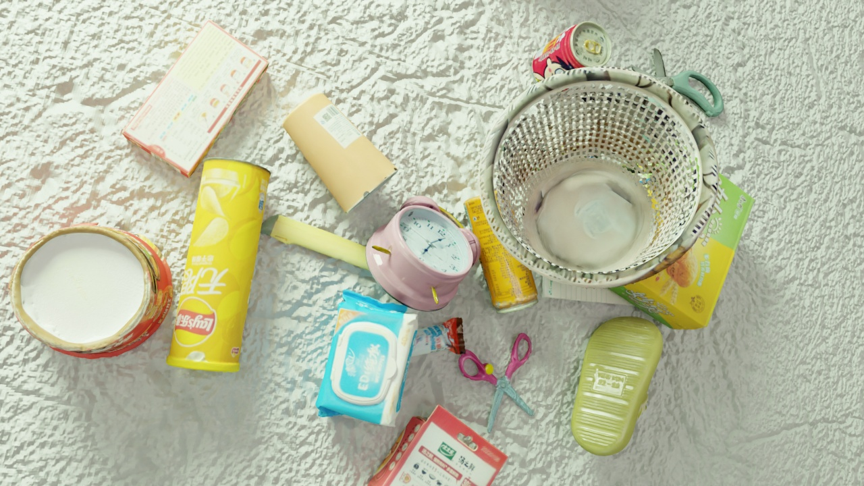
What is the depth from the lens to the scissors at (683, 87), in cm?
91.0
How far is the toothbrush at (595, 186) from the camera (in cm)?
79.9
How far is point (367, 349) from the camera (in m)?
0.648
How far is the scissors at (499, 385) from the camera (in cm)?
77.5
